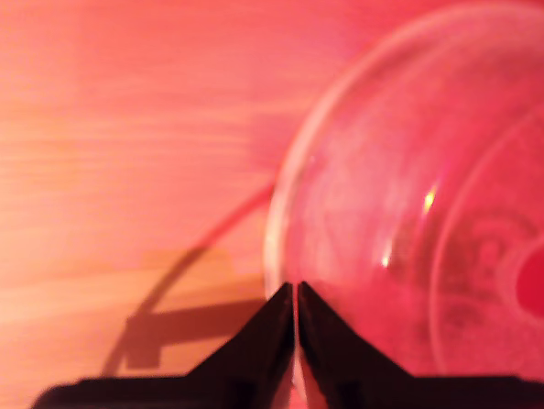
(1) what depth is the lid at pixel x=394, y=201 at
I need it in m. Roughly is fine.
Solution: Approx. 0.16 meters.
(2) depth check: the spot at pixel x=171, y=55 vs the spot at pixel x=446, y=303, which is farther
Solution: The spot at pixel x=446, y=303.
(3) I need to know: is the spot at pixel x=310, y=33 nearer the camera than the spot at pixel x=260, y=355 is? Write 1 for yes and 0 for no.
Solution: 0
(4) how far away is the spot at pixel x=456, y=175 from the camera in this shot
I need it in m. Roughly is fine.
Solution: Approx. 0.16 meters.
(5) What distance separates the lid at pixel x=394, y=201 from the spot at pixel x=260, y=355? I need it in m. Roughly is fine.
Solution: Approx. 0.09 meters.
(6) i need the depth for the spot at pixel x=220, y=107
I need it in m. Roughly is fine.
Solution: Approx. 0.15 meters.
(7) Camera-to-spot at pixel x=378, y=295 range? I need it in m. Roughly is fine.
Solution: Approx. 0.16 meters.
